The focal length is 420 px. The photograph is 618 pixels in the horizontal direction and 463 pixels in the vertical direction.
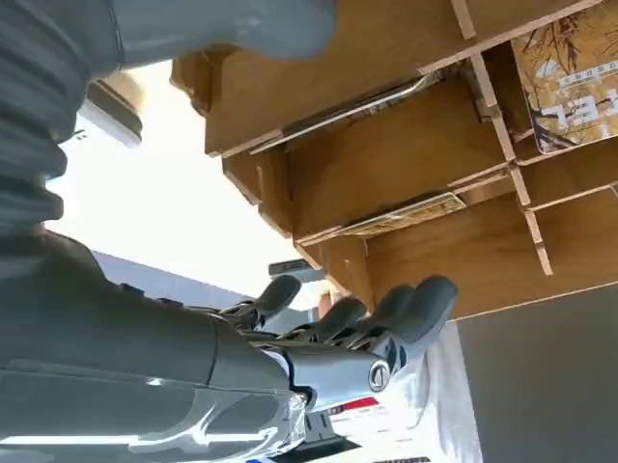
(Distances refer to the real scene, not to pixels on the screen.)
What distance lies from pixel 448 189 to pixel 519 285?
3.08 inches

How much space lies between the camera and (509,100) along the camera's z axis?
6.10 inches

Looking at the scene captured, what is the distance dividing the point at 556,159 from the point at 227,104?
0.14 meters

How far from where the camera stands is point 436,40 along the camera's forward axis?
13.5cm

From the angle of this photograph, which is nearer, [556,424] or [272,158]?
[272,158]

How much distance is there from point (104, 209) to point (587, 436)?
1.293 ft

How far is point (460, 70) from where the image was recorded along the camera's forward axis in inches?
7.09

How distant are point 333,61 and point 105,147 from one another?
0.16 meters

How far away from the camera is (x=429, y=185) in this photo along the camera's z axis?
0.17 metres

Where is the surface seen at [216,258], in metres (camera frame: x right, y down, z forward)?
(-0.101, 0.031, 0.477)

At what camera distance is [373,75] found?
14.4cm

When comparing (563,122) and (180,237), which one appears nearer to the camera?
(563,122)

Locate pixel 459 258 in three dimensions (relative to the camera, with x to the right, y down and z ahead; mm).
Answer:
(85, 15, 230)

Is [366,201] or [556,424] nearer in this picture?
[366,201]

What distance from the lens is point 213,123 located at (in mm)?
177

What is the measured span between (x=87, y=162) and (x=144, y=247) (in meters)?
0.15

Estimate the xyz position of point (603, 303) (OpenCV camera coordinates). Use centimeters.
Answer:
(23.1, 5.6, 30.5)

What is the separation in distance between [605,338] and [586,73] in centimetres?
24.7

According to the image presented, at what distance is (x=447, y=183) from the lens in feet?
0.55

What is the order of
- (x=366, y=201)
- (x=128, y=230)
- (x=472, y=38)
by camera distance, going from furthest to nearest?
(x=128, y=230) → (x=366, y=201) → (x=472, y=38)

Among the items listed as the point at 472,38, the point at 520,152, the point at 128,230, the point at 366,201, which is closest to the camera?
the point at 472,38

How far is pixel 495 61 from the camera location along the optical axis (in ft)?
0.52

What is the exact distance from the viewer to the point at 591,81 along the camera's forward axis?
0.427 ft
